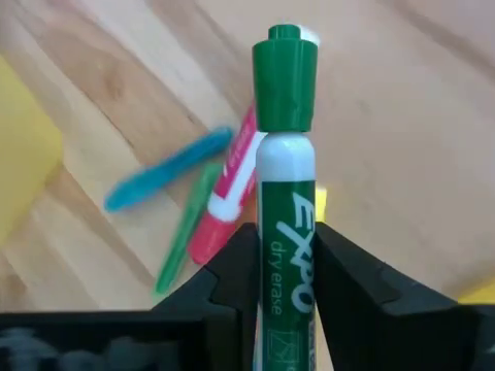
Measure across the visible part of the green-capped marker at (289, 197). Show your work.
Physical span: about 1.6 cm
Opposite edges: (258, 197), (314, 197)
Span in the image = 314 - 258 = 56 px
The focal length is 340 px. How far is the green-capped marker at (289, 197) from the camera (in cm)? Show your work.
Distance = focal length * physical span / span in the image = 340 * 1.6 / 56 = 9.7 cm
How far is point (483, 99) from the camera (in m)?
0.134
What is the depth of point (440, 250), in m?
0.141
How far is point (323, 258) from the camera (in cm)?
9.0
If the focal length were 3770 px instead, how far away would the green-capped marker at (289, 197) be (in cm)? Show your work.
Distance = focal length * physical span / span in the image = 3770 * 1.6 / 56 = 107.7 cm
